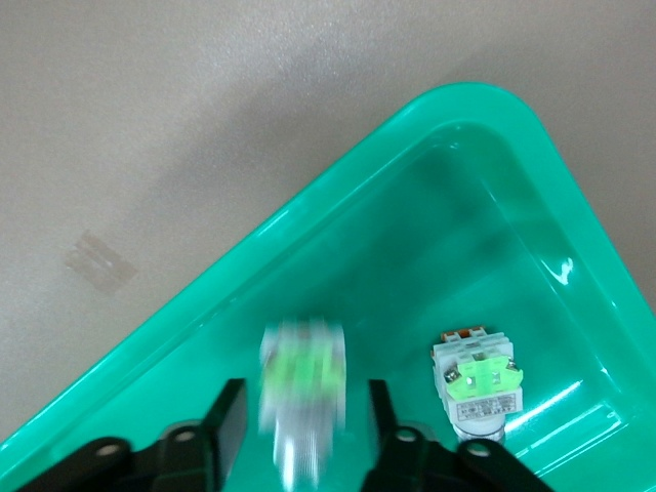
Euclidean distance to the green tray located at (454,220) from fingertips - 10.4 cm
